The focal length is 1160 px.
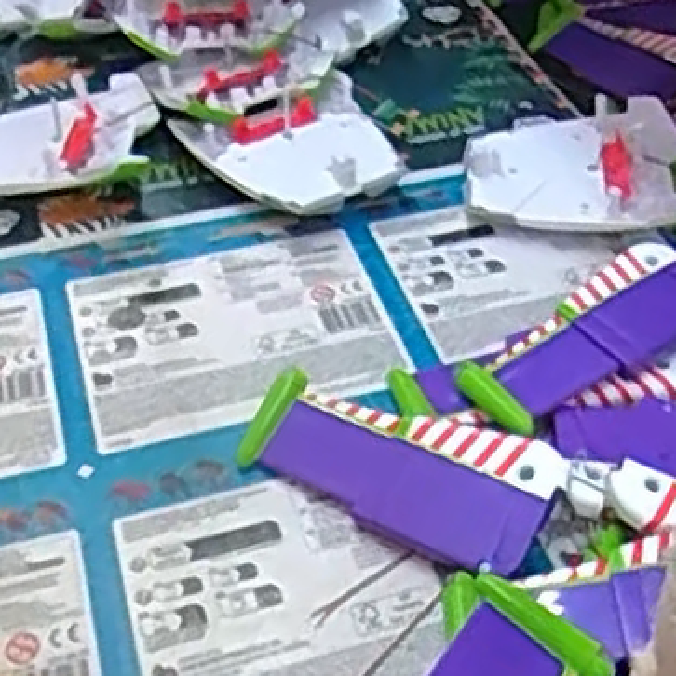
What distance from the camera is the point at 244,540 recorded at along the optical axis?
43.5cm

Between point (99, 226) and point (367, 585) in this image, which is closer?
point (367, 585)

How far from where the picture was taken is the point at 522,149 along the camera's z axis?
0.585 metres

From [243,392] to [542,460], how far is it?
13.1 centimetres

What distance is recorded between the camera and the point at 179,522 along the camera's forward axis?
44.2cm

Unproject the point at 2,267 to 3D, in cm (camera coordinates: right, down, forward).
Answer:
(-15.5, -3.3, 54.3)

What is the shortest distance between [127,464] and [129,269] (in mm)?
117

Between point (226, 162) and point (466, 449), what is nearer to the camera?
point (466, 449)

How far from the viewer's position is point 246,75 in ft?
2.046

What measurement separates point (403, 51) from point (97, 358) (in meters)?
0.293

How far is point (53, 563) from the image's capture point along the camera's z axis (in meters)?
0.427

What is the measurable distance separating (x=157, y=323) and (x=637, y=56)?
1.059ft

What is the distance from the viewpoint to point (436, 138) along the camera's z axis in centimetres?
62.2

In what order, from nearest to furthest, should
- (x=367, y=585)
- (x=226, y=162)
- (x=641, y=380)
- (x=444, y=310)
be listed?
(x=367, y=585)
(x=641, y=380)
(x=444, y=310)
(x=226, y=162)

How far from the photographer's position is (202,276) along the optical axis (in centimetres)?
54.2

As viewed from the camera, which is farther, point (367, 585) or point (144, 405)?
point (144, 405)

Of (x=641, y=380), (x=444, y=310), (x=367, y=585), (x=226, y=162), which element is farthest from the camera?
(x=226, y=162)

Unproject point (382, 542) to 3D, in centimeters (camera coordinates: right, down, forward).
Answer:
(1.6, 7.3, 43.0)

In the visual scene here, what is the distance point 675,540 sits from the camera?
0.405m

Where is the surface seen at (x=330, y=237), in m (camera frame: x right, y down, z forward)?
(-0.003, -0.048, 0.555)

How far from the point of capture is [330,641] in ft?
1.328

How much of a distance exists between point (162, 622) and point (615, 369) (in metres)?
0.199

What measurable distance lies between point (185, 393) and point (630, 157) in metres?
0.254
